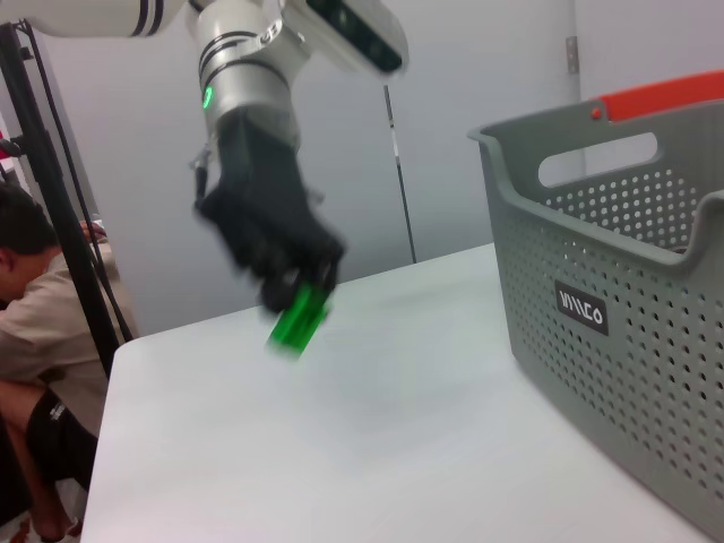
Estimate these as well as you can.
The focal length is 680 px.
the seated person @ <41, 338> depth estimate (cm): 133.3
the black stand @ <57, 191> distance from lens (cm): 109.3
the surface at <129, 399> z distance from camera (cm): 65.4
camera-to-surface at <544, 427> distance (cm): 49.2
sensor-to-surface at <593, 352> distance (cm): 42.1
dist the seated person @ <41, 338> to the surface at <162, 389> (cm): 79.8
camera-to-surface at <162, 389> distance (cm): 66.3
